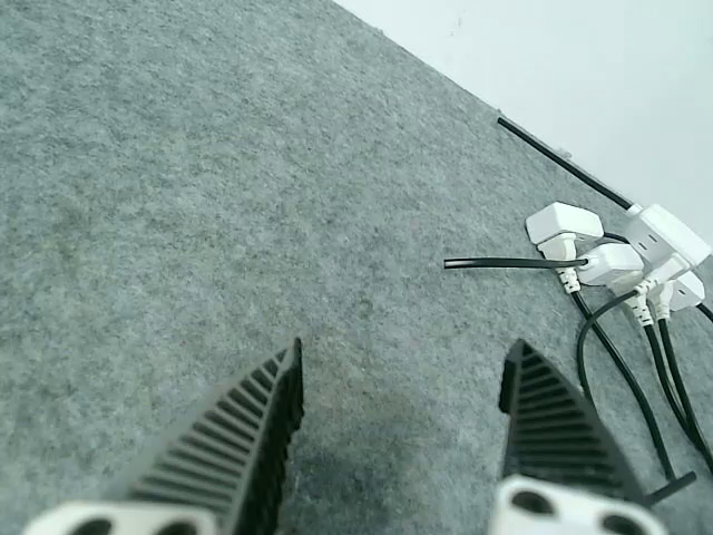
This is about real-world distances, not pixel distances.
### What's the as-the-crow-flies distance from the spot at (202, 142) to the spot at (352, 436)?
Straight-line distance, the spot at (202, 142) to the spot at (352, 436): 15.8 cm.

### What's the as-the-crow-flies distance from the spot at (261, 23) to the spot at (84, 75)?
Straight-line distance, the spot at (261, 23) to the spot at (84, 75): 13.7 cm.

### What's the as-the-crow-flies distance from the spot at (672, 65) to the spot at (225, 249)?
Straight-line distance, the spot at (672, 65) to the spot at (225, 249): 39.2 cm.

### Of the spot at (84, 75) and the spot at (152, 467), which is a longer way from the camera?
For the spot at (84, 75) versus the spot at (152, 467), the deeper object is the spot at (84, 75).

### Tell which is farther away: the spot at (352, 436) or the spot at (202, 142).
In this photo, of the spot at (352, 436) and the spot at (202, 142), the more distant one is the spot at (202, 142).

